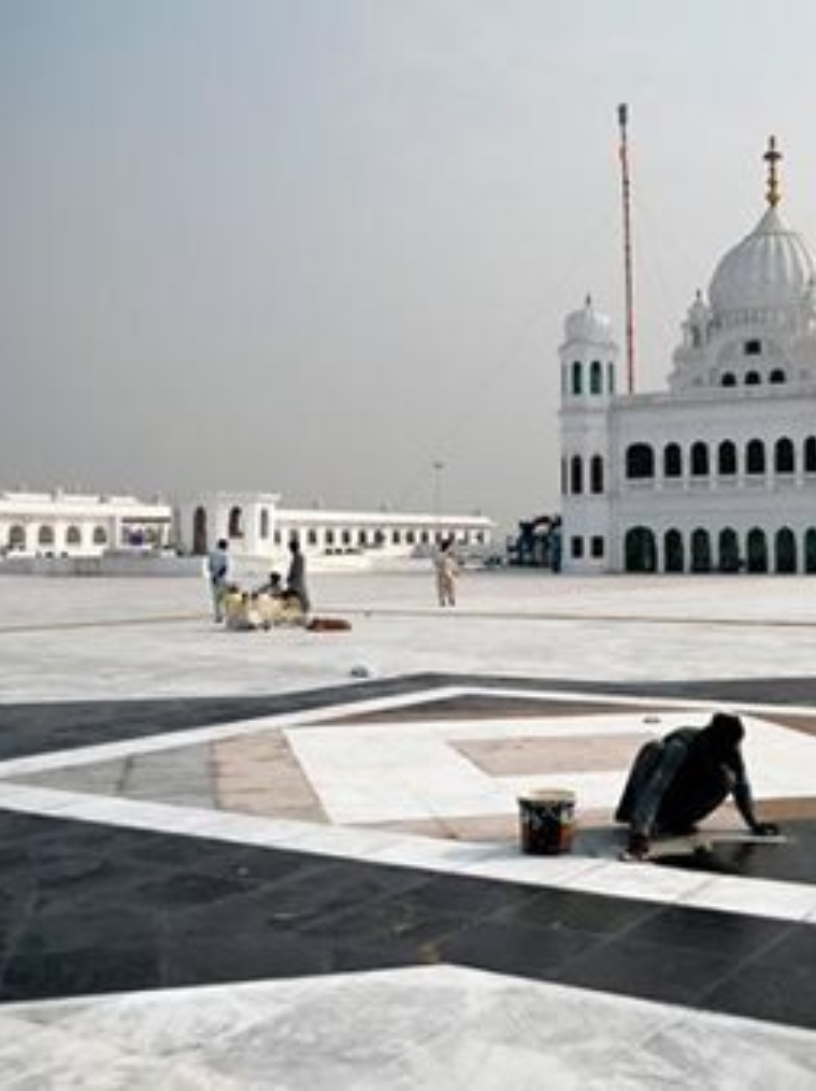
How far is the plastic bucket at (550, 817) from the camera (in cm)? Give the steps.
Endpoints: (547, 788), (547, 856)
Real size ~ 34.2 cm
Size in pixels = 856 - 788 = 68 px
Focal length ~ 1100 px
Distance = focal length * real size / size in pixels = 1100 * 34.2 / 68 = 553.2 cm
